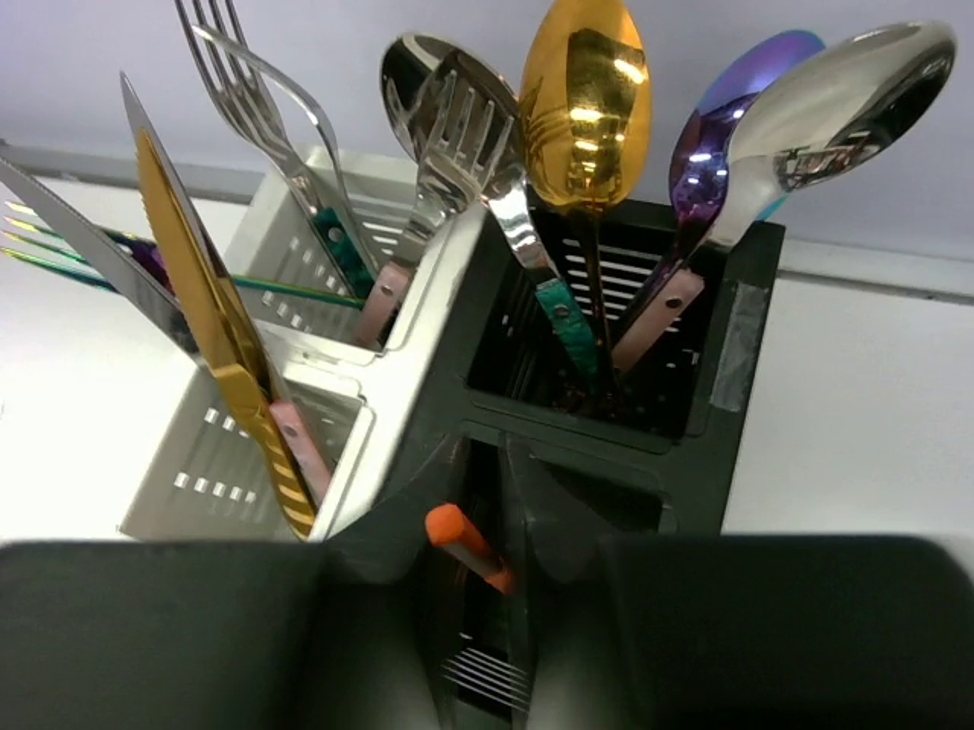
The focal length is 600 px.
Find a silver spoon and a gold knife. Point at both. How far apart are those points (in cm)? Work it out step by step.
Silver spoon: at (837, 110), depth ≈ 15.1 cm
Gold knife: at (224, 333), depth ≈ 21.0 cm
Gap across the image ≈ 18.9 cm
Depth gap = 21.0 - 15.1 = 5.9 cm
Total distance = √(gap across the image² + depth gap²) = √(18.9² + 5.9²) = 19.8 cm
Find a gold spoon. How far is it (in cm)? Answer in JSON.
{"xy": [586, 110], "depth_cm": 18.6}
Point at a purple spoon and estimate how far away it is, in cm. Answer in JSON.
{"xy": [697, 166], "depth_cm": 19.4}
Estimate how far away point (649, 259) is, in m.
0.228
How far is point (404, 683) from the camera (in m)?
0.064
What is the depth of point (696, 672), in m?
0.029
